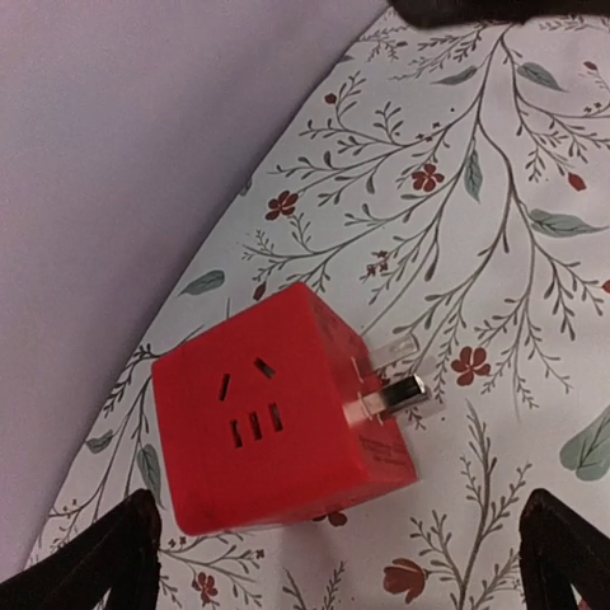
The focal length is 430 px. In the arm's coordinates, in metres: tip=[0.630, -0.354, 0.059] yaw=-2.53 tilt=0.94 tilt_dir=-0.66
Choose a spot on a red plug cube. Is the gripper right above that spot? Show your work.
Red plug cube: pixel (262, 447)
Where the gripper would land: (399, 512)
Error right in the image ~ -0.020 m
Error up in the image ~ 0.018 m
Image right, in the arm's axes = (cos(yaw), sin(yaw)) = (cos(-2.53), sin(-2.53)) = (-0.819, -0.574)
Image up, in the arm's axes = (-sin(yaw), cos(yaw)) = (0.574, -0.819)
Move = error right * image right + error up * image up = -0.020 * (-0.819, -0.574) + 0.018 * (0.574, -0.819) = (0.027, -0.003) m
Goal = tip + move = (0.630, -0.354) + (0.027, -0.003) = (0.657, -0.357) m
Length of the move = sqrt(0.027**2 + (-0.003)**2) = 0.027 m
Lined up (within 0.02 m)? 0.027 >= 0.02, so no
